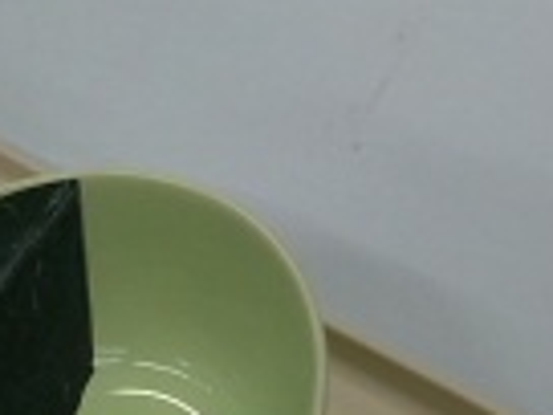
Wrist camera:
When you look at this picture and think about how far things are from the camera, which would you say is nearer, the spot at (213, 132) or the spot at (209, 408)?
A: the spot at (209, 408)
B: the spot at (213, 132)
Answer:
A: the spot at (209, 408)
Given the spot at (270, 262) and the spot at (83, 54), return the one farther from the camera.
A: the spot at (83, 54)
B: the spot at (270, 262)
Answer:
A: the spot at (83, 54)
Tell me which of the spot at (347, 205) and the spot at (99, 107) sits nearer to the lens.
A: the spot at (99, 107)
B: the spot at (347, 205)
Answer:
B: the spot at (347, 205)
